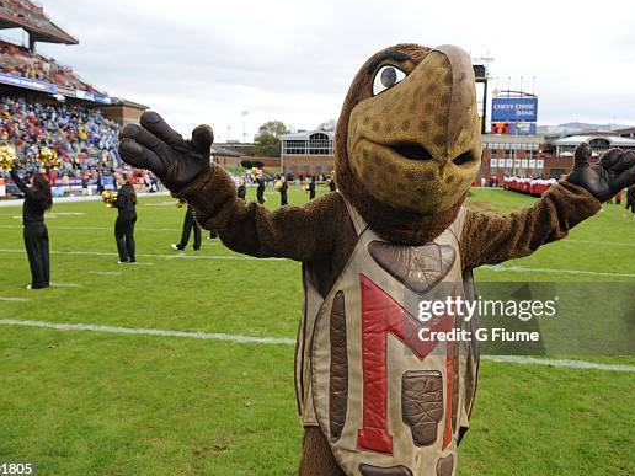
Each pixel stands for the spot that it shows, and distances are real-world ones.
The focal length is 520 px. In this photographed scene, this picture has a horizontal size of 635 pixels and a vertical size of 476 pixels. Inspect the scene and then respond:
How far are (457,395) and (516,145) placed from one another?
209 feet

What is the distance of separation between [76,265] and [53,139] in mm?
29824

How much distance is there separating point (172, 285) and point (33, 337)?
2.50 metres

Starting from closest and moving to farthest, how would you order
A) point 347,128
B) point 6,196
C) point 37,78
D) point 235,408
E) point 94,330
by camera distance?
1. point 347,128
2. point 235,408
3. point 94,330
4. point 6,196
5. point 37,78

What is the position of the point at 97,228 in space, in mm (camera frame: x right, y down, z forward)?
(-6166, -279, 14893)

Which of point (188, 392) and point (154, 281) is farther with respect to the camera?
point (154, 281)

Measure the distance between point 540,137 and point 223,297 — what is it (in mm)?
62746

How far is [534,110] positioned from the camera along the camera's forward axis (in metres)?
55.6

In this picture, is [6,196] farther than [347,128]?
Yes

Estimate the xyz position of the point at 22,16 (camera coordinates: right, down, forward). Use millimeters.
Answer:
(-22415, -16872, 40465)

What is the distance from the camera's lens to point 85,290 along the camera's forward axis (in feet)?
25.2

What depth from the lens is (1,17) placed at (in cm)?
3641

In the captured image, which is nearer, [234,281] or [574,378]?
[574,378]

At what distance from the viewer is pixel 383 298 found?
1864mm

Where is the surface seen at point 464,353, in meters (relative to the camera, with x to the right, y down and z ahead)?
(0.59, 0.47, 2.08)

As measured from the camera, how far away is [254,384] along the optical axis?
14.4ft

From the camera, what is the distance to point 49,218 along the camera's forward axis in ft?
56.3

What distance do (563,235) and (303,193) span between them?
104 feet

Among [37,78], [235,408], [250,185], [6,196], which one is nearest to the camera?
[235,408]

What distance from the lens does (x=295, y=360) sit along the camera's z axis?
218 cm

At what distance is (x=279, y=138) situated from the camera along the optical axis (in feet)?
231

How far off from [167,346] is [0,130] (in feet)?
106

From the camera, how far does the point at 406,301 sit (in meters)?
1.87
